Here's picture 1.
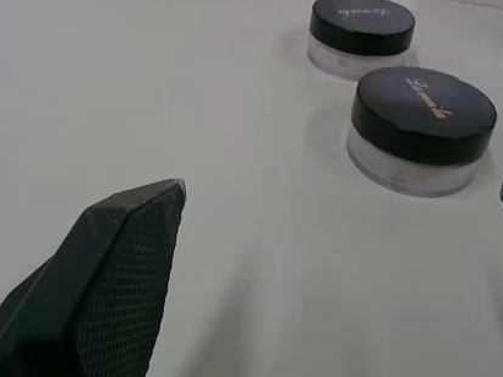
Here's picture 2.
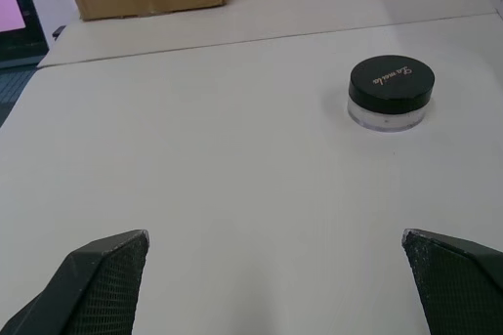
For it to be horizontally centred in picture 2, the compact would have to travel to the left.
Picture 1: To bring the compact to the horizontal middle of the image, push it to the left.
